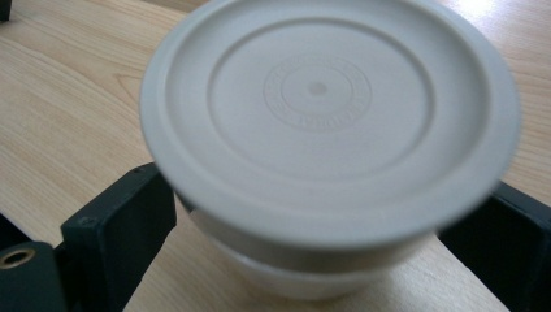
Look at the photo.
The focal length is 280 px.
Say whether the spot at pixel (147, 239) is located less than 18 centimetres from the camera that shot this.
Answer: yes
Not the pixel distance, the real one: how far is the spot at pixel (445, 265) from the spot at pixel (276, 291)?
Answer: They're about 7.4 centimetres apart.
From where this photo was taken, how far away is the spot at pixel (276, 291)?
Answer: The depth is 11.5 centimetres.
